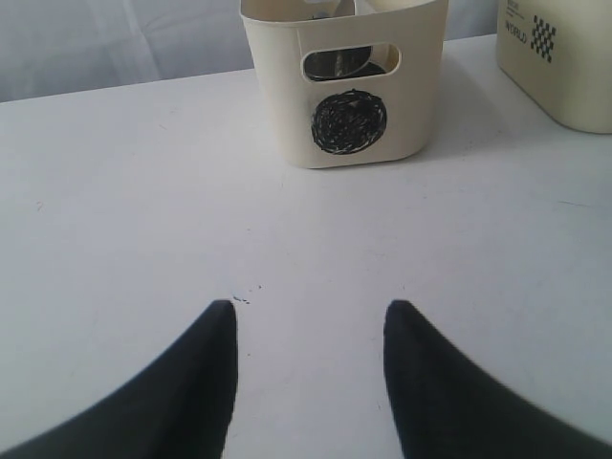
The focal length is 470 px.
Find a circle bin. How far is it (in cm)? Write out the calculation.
Pixel: (278, 115)
Opposite edges: (261, 84), (437, 84)
Size in pixels = 437 − 261 = 176 px
Real size ≈ 14.3 cm
Depth = focal length × real size ÷ size in pixels = 470 × 14.3 ÷ 176 = 38.2 cm
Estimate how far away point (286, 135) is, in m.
0.408
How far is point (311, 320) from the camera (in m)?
0.298
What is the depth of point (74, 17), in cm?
64.8
